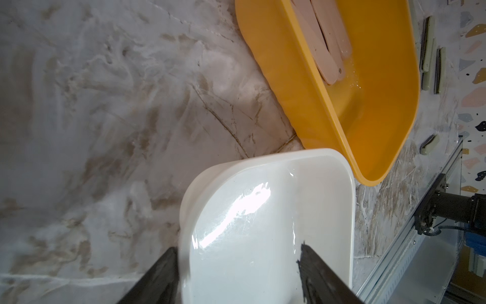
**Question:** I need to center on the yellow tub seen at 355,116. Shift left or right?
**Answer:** Right.

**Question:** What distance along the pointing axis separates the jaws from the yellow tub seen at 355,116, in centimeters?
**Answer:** 19.1 centimeters.

